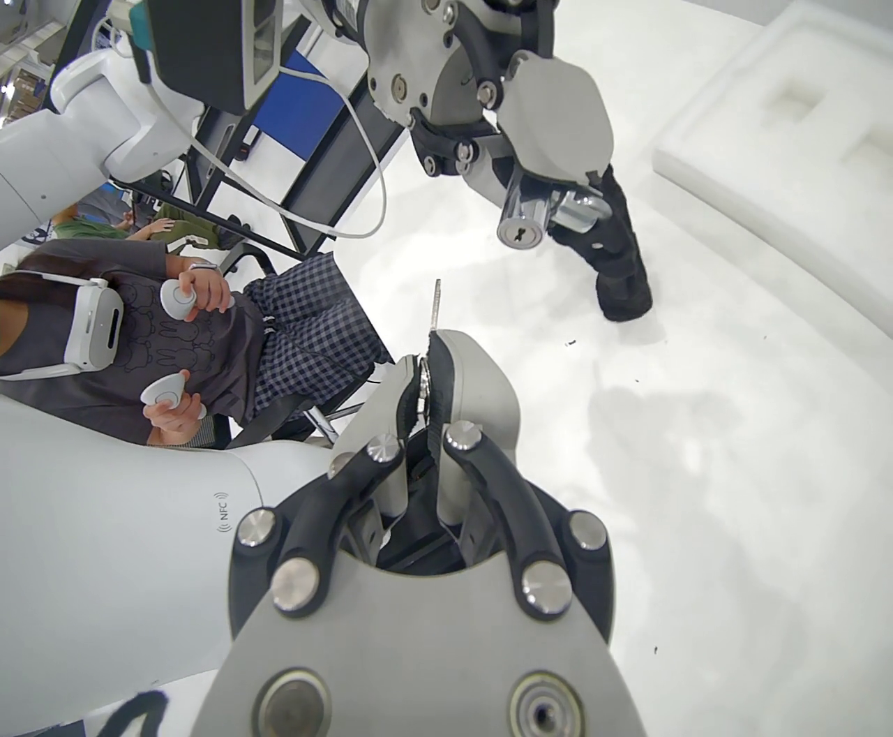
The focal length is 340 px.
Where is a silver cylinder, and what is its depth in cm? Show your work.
Position in the image: (525, 211)
Edge pixels: (504, 205), (550, 216)
Size in pixels = √((550 - 504)² + (216 - 205)²) = 47 px
Actual size ≈ 1.8 cm
Distance = focal length × actual size / size in pixels = 340 × 1.8 / 47 = 13.0 cm
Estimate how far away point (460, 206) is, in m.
0.50
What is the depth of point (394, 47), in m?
0.14
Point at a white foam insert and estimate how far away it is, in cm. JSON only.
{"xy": [761, 146], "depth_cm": 26.9}
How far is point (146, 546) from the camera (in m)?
0.25
